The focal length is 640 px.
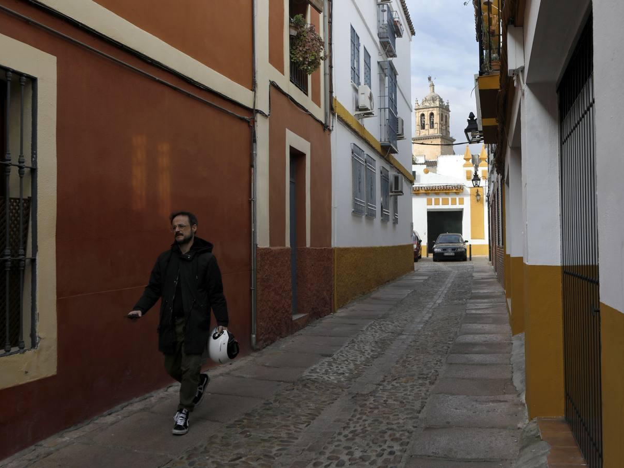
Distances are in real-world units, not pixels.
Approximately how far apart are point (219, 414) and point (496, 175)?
563 inches

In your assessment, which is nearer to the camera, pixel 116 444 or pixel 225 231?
pixel 116 444

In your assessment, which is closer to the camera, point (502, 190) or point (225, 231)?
point (225, 231)

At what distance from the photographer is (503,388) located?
608cm

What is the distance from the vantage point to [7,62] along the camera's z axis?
4.45 meters

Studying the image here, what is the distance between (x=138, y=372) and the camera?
5.89 meters

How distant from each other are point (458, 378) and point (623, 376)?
4.58 m

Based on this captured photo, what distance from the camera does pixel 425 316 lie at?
11.5 m

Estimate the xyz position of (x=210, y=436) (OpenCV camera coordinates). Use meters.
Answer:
(-0.78, 1.55, 4.97)

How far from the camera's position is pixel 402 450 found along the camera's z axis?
4.61 meters

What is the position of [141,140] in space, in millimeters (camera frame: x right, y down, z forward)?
(-1566, -861, 5960)

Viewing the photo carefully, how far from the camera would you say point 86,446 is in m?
4.69

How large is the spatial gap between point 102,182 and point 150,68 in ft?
4.48

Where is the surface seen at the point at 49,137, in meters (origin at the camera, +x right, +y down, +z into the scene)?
(-1.93, -0.71, 4.81)

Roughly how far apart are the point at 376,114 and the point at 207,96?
10266 millimetres

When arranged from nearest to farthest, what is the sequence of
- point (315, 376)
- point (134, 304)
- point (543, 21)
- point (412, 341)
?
point (543, 21), point (134, 304), point (315, 376), point (412, 341)

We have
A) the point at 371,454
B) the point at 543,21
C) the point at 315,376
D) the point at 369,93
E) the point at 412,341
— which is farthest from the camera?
the point at 369,93

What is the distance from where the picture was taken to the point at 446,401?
5.73 meters

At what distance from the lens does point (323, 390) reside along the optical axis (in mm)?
6418

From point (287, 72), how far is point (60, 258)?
5661 mm

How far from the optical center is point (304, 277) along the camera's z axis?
34.7 feet

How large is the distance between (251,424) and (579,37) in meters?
3.75

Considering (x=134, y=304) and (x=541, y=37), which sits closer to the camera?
(x=541, y=37)
